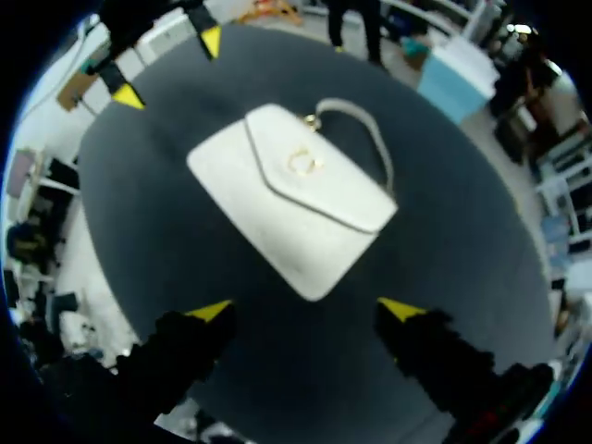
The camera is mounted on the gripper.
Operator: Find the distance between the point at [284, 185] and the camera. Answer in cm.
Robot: I'd estimate 17.3 centimetres.
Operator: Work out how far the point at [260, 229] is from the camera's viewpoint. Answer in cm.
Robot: The camera is 16.7 centimetres from the point at [260, 229].
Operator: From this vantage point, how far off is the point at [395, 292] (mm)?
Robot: About 212 millimetres from the camera.
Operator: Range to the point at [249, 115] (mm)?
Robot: Maybe 195 millimetres.
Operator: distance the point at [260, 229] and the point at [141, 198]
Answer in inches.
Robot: Roughly 9.0 inches in a straight line.
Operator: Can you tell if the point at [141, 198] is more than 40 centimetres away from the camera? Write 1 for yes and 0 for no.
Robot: 0
